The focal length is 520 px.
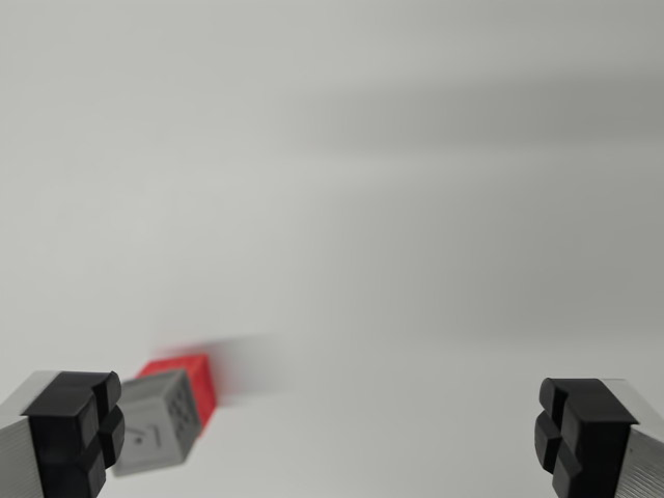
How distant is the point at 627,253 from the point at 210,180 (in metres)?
0.363

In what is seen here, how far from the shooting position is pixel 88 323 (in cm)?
48.1

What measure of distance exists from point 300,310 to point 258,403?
9.8cm

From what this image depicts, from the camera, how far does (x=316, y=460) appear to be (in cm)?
49.9

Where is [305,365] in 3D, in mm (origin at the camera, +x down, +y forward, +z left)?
(105, 482, 31)

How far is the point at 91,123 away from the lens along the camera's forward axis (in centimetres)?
44.7

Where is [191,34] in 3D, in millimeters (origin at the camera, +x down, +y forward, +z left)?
(-176, 430, 121)

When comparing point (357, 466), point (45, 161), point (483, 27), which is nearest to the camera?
point (483, 27)

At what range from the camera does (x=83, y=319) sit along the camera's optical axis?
0.480 m

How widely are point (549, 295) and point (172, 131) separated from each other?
1.159 ft

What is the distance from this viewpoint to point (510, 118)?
1.427 feet

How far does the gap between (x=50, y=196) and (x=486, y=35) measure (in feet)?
1.282

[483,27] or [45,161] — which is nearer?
[483,27]

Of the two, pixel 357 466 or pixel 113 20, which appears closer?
pixel 113 20

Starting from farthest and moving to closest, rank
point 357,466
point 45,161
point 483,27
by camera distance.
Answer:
point 357,466
point 45,161
point 483,27

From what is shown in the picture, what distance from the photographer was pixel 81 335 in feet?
1.586

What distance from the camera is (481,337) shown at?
18.55 inches

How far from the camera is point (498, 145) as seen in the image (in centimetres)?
43.9

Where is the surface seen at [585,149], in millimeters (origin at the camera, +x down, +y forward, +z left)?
(-83, 438, -203)

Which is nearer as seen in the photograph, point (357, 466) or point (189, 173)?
point (189, 173)

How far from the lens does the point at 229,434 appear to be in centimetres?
49.7

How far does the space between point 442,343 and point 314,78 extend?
256 millimetres

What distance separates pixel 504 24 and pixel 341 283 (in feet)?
0.822
